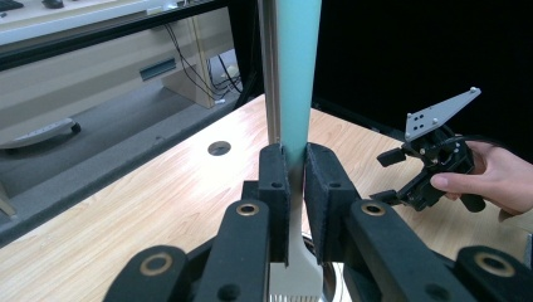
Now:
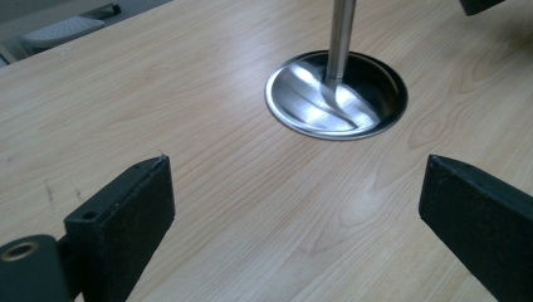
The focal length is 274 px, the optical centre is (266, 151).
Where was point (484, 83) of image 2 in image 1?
hidden
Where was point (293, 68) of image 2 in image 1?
hidden
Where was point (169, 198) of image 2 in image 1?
on the gripper
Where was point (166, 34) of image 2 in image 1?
[141, 209]
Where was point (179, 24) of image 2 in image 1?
[152, 195]
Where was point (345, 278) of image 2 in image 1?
out of view
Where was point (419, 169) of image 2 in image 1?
out of view
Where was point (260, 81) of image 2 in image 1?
hidden
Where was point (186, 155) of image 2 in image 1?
out of view
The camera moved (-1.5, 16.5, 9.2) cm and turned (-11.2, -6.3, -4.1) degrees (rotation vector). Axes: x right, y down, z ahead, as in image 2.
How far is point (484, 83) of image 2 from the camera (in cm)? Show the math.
In image 1: hidden, so can't triangulate
Depth by eye ≈ 27.9 cm
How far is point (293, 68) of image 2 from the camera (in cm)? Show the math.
In image 1: hidden, so can't triangulate
Depth by eye ≈ 31.5 cm
